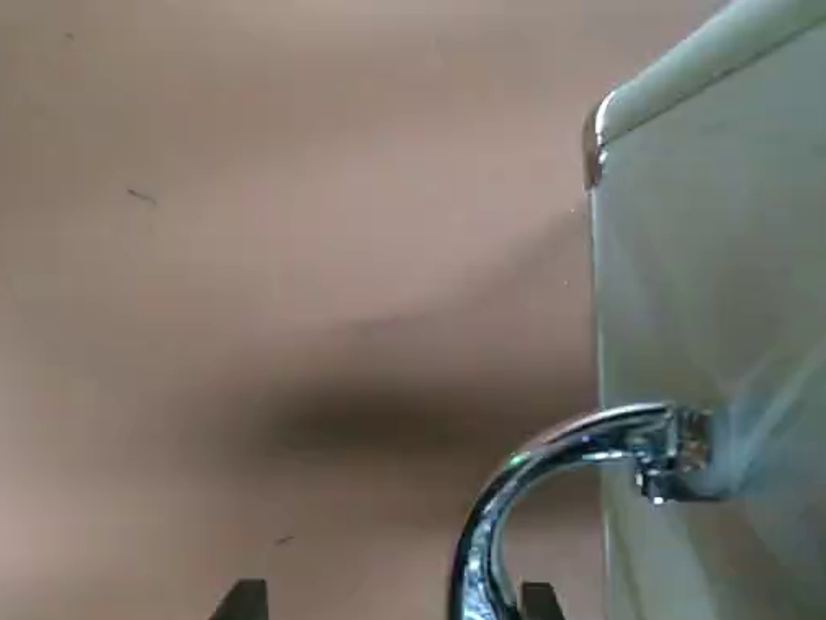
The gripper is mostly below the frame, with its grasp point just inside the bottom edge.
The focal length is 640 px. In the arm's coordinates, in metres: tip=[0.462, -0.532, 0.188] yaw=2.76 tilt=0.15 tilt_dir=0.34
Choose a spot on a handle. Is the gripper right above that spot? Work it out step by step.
Handle: pixel (481, 609)
Where the gripper would land: (457, 418)
Offset right in the image ≈ 0.022 m
Offset up in the image ≈ 0.013 m, ignoring height (the point only appears below the landing spot because of the viewpoint)
Image right, in the arm's axes = (cos(yaw), sin(yaw)) = (cos(2.76), sin(2.76)) = (-0.928, 0.372)
Image up, in the arm's axes = (-sin(yaw), cos(yaw)) = (-0.372, -0.928)
Move = offset right * image right + offset up * image up = 0.022 * (-0.928, 0.372) + 0.013 * (-0.372, -0.928) = (-0.025, -0.004) m
New position = tip + move = (0.462, -0.532) + (-0.025, -0.004) = (0.437, -0.536) m
Length of the move = sqrt((-0.025)^2 + (-0.004)^2) = 0.025 m
Lined up (within 0.02 m)? 0.025 >= 0.02, so no
